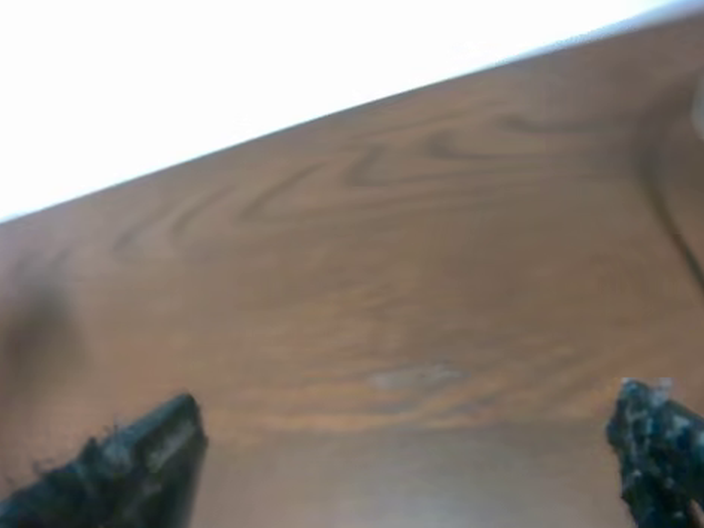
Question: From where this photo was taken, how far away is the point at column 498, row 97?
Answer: Measured from the camera, the point at column 498, row 97 is 0.48 m away.

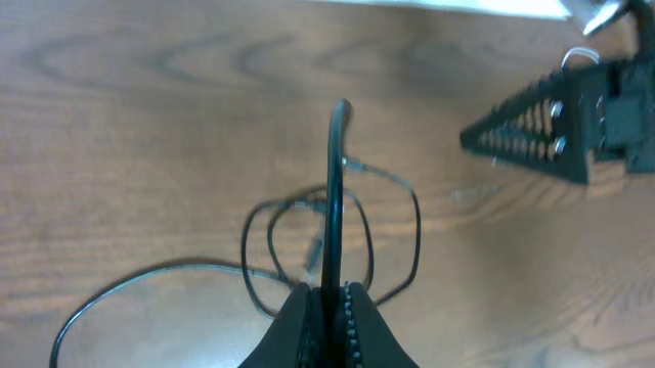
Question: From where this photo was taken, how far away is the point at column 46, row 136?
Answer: Measured from the camera, the point at column 46, row 136 is 0.32 m away.

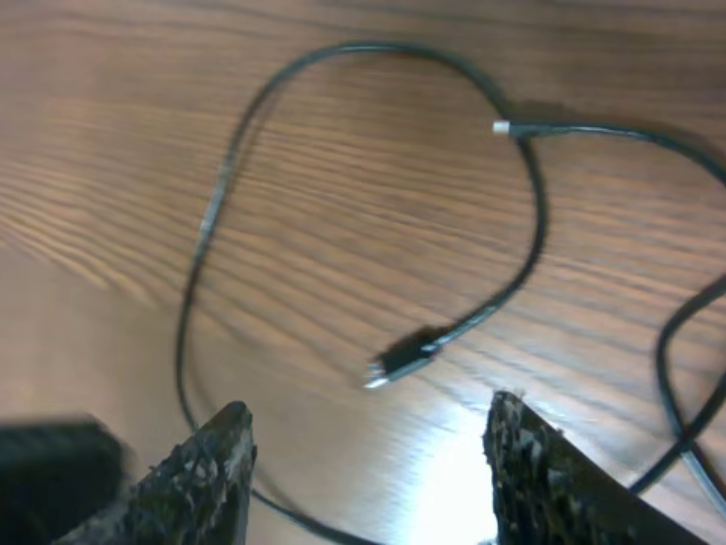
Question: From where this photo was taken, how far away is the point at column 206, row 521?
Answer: Measured from the camera, the point at column 206, row 521 is 0.07 m away.

